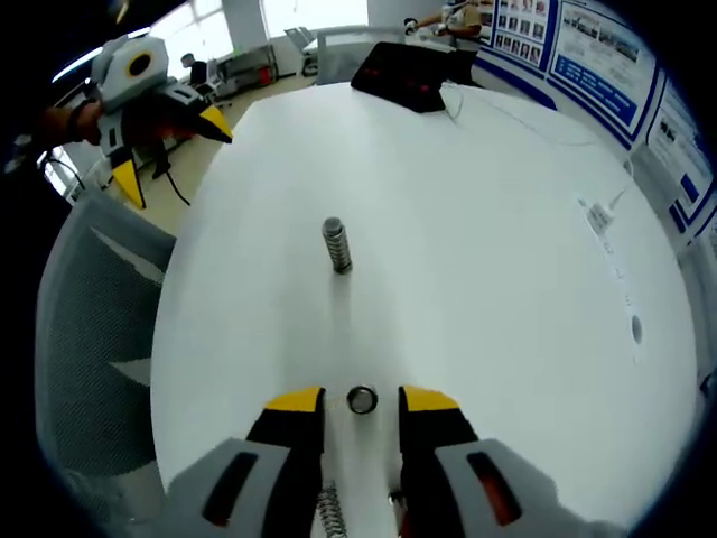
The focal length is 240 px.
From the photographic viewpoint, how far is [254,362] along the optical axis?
0.165 m

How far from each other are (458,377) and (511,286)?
97 millimetres

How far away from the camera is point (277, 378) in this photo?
0.160 meters

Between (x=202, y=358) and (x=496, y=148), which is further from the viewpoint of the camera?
(x=496, y=148)

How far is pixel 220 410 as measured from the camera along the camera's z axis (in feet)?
0.477

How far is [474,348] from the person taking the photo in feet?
0.536

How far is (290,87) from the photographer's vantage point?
2.456 meters

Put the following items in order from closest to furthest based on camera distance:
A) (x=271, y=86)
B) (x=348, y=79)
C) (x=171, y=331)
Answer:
1. (x=171, y=331)
2. (x=348, y=79)
3. (x=271, y=86)

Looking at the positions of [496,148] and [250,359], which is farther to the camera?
[496,148]

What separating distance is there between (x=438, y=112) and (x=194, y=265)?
17.95 inches

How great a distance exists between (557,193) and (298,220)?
35.9 centimetres

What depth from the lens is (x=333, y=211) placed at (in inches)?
9.10

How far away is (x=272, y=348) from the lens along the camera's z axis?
171 millimetres

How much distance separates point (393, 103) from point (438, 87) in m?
0.096

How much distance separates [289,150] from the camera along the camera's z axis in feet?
0.965

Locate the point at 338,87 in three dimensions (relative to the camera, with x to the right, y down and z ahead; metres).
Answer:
(-0.057, -0.455, 0.429)

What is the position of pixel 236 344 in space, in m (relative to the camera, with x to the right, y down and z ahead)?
(-0.105, 0.056, 0.172)
